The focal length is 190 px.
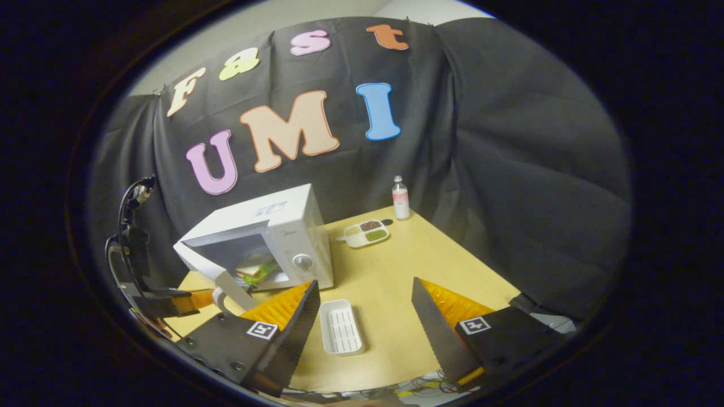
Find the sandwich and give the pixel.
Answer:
(255, 272)

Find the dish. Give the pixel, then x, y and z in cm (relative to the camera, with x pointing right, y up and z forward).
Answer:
[365, 232], at (1.1, -9.9, 66.6)

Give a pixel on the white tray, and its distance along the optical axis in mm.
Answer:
(341,327), 301 mm

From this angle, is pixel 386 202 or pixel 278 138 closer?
pixel 278 138

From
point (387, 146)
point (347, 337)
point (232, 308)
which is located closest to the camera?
point (347, 337)

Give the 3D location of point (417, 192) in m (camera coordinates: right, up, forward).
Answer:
(0.261, 0.090, 0.844)

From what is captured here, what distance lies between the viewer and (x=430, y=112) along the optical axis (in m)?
0.664

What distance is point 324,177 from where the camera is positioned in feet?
2.390

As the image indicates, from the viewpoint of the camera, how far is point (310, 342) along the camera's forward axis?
0.270 m

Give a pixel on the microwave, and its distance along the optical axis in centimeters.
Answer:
(272, 237), 33.8 centimeters

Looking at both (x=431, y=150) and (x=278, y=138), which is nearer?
(x=278, y=138)

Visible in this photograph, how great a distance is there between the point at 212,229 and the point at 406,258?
0.537 metres

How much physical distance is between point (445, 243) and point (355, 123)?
598 millimetres

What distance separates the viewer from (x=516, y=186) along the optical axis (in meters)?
0.493

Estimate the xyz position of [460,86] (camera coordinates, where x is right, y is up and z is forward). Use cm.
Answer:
(45.0, 63.8, 55.4)

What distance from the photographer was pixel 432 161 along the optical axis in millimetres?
797

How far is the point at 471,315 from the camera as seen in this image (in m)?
0.073

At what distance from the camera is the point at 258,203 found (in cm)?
48.0

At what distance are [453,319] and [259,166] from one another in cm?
78.2

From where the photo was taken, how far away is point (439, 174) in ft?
2.726

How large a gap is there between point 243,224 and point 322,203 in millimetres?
447
